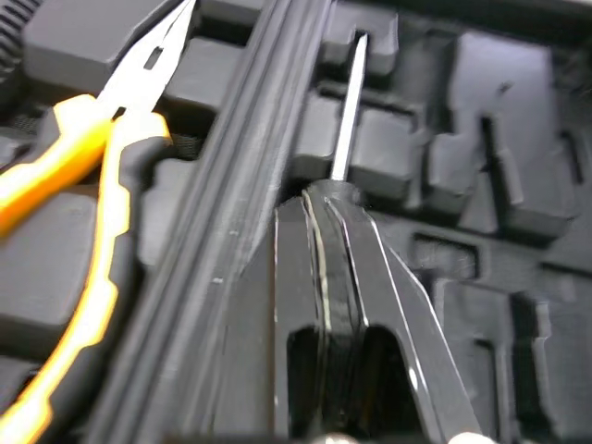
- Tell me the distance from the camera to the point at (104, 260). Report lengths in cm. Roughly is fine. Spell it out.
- nine centimetres
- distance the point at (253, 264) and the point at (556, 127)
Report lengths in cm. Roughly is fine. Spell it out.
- fourteen centimetres
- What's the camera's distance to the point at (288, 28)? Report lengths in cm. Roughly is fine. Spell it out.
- fifteen centimetres
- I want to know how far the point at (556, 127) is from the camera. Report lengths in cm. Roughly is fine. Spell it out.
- fourteen centimetres
